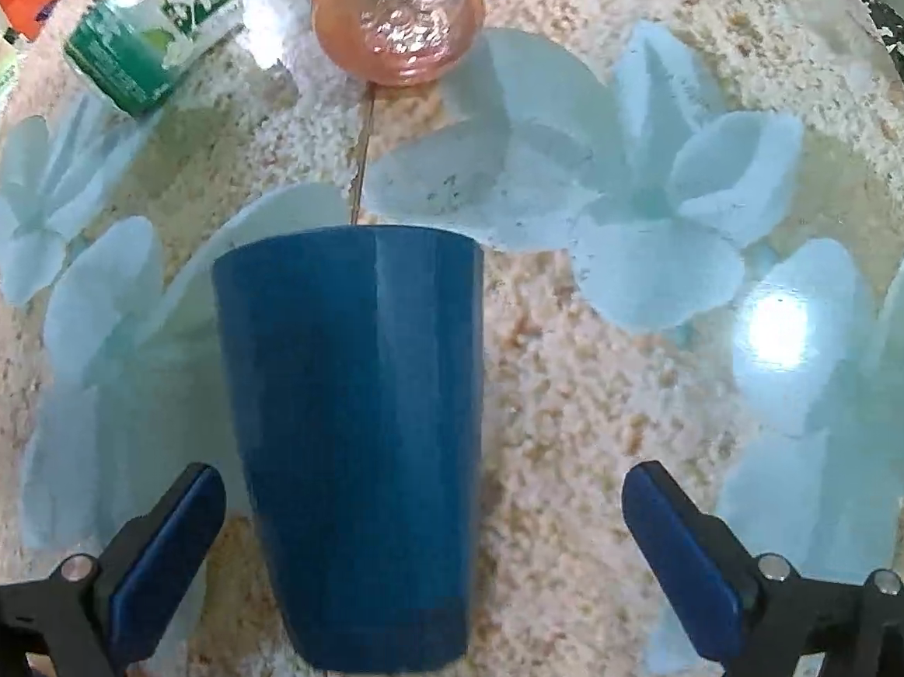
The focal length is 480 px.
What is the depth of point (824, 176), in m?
0.156
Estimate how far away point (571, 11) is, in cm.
18.2
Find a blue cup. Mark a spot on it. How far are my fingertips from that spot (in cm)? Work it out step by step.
Where the fingertips would meet: pixel (430, 459), depth ≈ 12.9 cm
Blue cup: pixel (350, 335), depth ≈ 9.8 cm
Ahead = object depth − fingertip depth = 9.8 − 12.9 = -3.1 cm
Right of the fingertips ≈ -1.7 cm
Down from the fingertips ≈ -3.5 cm
Total distance = √(ahead² + right² + down²) = √((-3.1)² + (-1.7)² + (-3.5)²) = 5.0 cm
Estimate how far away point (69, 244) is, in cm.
19.9
